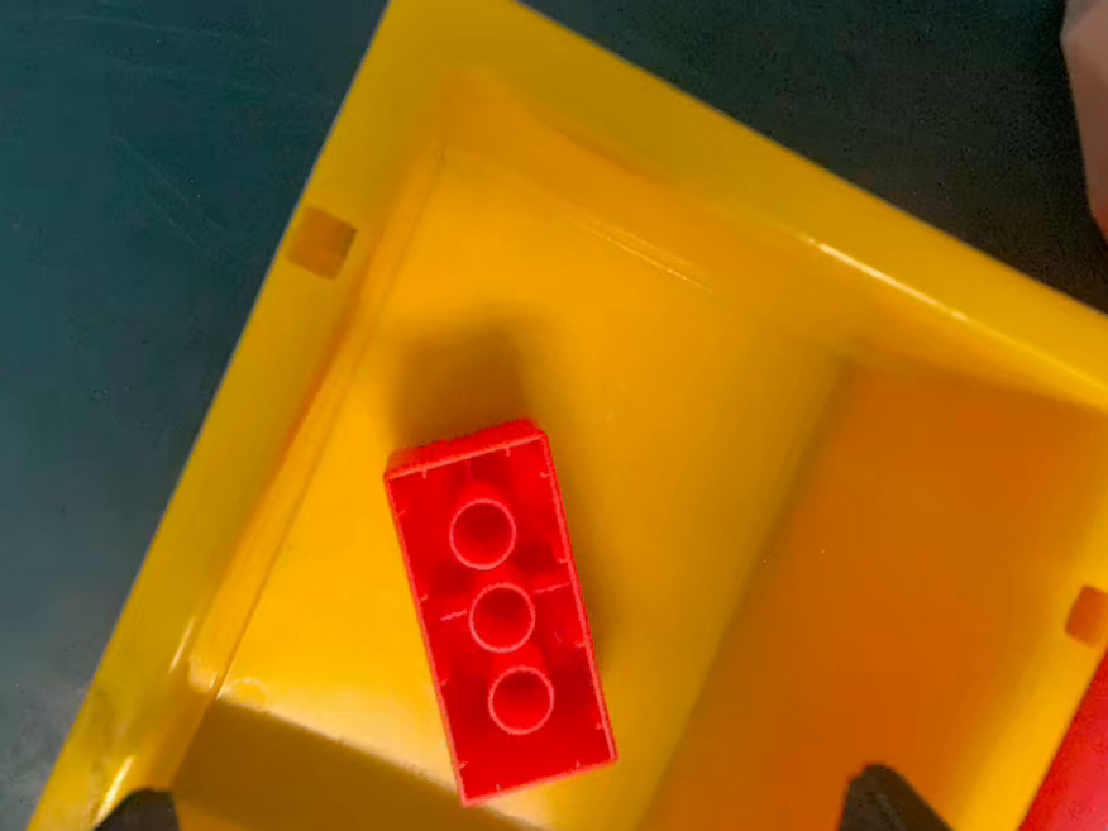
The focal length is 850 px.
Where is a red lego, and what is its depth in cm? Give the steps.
Pixel: (473, 492)
Edges: (422, 629), (580, 591)
Span in pixels = √((580 - 422)² + (629 - 591)²) = 163 px
Physical span ≈ 3.0 cm
Distance from the camera = focal length × physical span / span in pixels = 850 × 3.0 / 163 = 15.6 cm
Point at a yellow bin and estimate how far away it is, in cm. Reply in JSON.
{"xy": [869, 450], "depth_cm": 16.5}
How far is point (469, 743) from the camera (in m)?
0.157
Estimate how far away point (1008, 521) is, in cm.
12.6
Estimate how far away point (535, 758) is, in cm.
15.7
